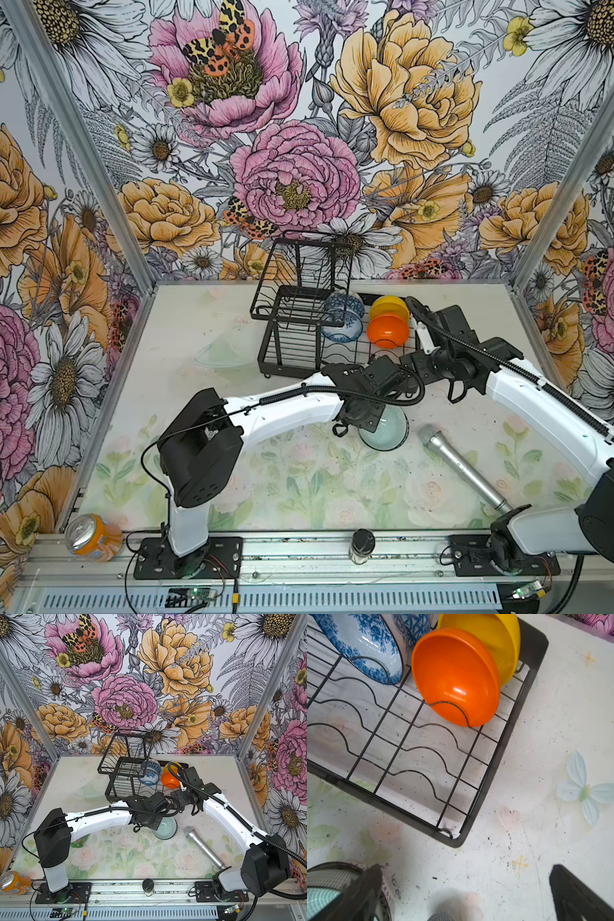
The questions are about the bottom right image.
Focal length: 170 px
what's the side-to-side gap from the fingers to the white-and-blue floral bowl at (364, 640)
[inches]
Left by 5.5 in
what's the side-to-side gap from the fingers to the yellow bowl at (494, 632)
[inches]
Right by 1.4 in
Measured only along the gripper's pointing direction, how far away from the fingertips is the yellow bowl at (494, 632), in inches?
7.8 in
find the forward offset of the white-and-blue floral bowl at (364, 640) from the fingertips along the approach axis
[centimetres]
23.5 cm
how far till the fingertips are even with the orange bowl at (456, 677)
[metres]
0.192 m
